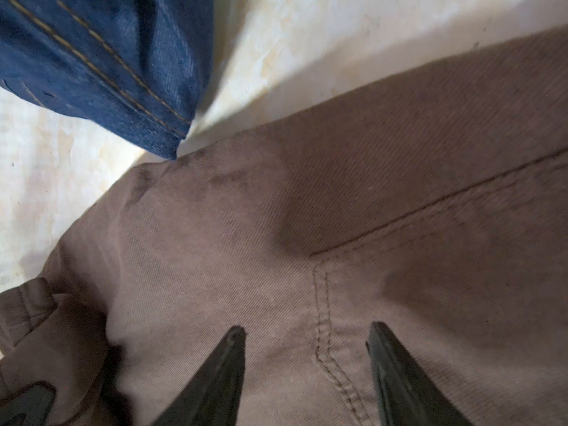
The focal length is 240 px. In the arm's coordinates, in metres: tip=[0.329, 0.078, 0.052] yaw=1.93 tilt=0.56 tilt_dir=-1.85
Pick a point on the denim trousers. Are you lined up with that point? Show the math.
Denim trousers: pixel (109, 63)
Where the gripper would land: (328, 311)
Error right in the image ≈ -0.059 m
Error up in the image ≈ 0.098 m
Image right, in the arm's axes = (cos(yaw), sin(yaw)) = (cos(1.93), sin(1.93)) = (-0.352, 0.936)
Image up, in the arm's axes = (-sin(yaw), cos(yaw)) = (-0.936, -0.352)
Move = error right · image right + error up · image up = -0.059 · (-0.352, 0.936) + 0.098 · (-0.936, -0.352) = (-0.071, -0.090) m
Goal = tip + move = (0.329, 0.078) + (-0.071, -0.090) = (0.258, -0.012) m
Distance to move = √((-0.071)² + (-0.090)²) = 0.115 m
Lined up (within 0.02 m)? 0.115 ≥ 0.02, so no
